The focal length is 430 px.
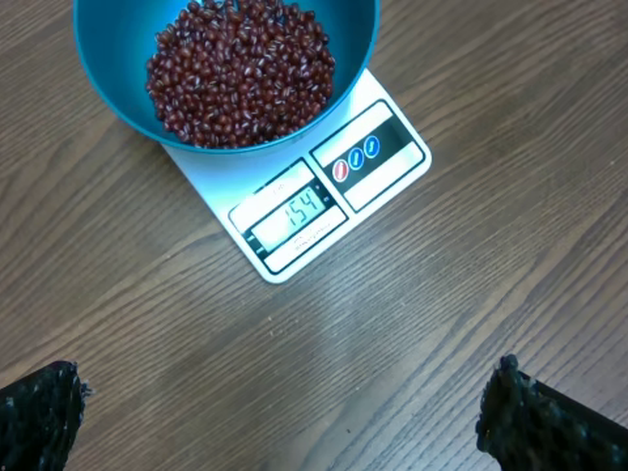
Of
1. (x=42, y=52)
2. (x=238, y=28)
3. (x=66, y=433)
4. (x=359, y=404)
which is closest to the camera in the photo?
(x=66, y=433)

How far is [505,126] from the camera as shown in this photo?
337 mm

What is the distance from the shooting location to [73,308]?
301 mm

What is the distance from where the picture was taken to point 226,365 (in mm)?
302

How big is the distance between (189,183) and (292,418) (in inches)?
7.38

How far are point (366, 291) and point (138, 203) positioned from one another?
18.3 cm

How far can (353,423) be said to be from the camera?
0.303 meters

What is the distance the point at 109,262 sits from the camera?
0.307 metres

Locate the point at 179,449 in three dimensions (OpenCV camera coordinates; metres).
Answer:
(-0.095, 0.151, 0.293)

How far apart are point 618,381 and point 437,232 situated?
6.60 inches

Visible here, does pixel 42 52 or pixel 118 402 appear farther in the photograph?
pixel 42 52

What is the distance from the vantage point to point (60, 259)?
30.5 centimetres

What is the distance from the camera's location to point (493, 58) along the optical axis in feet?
1.129

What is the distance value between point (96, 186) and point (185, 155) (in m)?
0.079

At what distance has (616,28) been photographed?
0.353m

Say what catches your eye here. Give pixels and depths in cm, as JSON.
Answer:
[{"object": "white scale", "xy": [372, 156], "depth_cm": 30.9}]

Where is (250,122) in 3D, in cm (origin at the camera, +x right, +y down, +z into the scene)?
(-4.0, -7.0, 26.1)

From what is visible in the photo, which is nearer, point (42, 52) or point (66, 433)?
point (66, 433)
